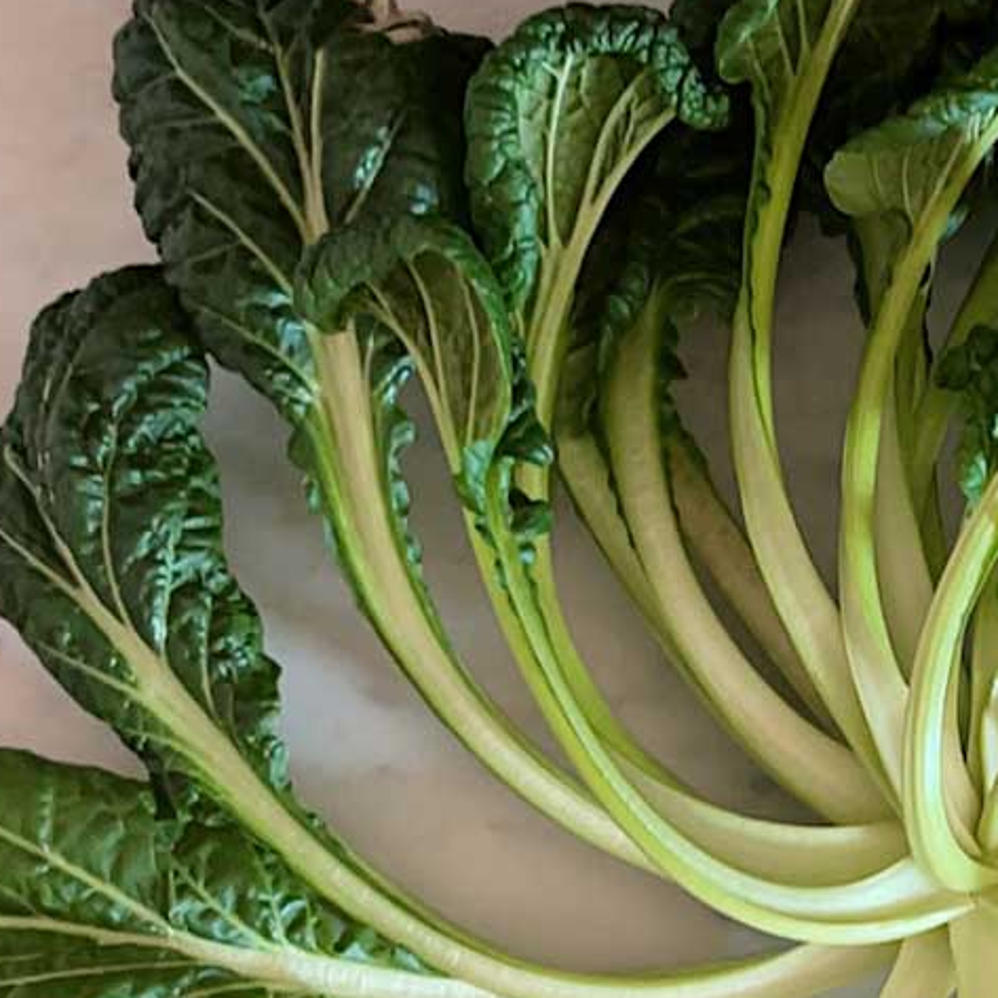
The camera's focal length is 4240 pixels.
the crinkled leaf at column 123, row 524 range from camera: 0.85 metres
